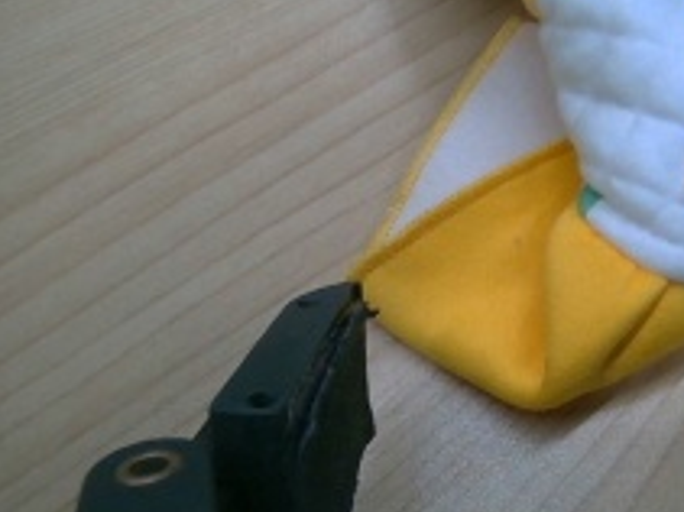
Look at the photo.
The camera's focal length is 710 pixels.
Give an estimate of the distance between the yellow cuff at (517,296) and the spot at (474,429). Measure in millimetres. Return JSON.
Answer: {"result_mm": 25}
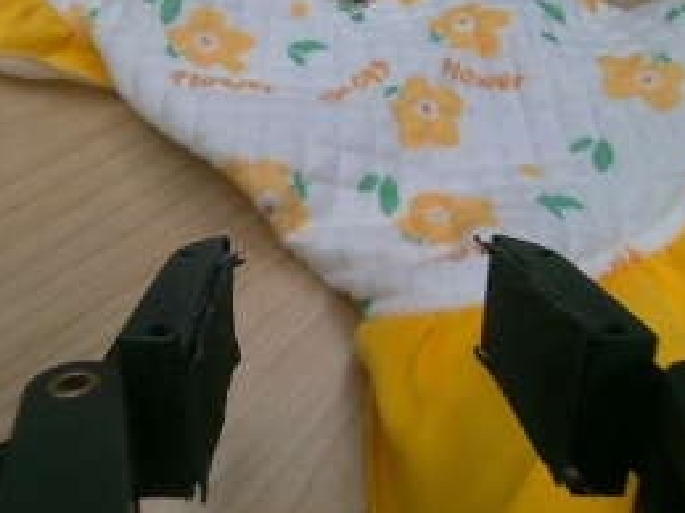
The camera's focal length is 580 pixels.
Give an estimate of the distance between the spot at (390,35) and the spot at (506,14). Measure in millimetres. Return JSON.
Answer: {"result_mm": 46}
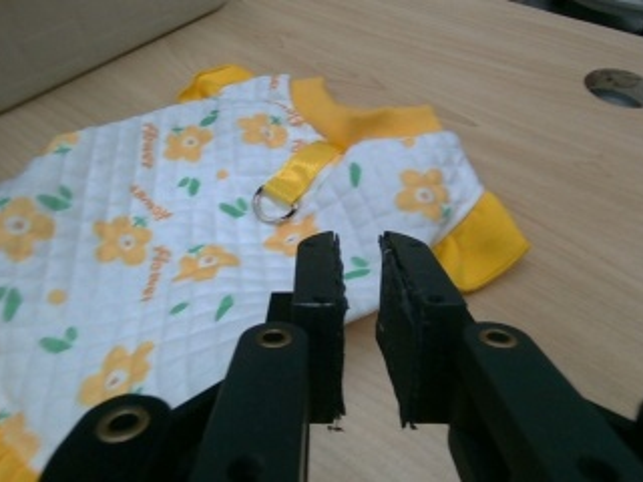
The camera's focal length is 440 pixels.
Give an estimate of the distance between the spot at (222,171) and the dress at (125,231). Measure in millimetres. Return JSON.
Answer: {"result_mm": 59}
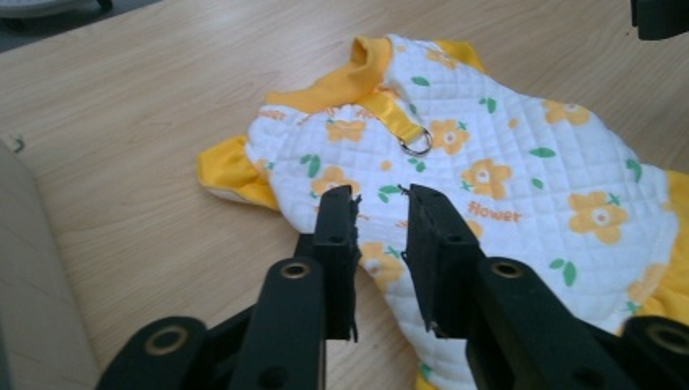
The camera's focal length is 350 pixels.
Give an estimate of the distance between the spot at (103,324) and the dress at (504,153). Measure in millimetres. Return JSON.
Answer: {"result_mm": 254}
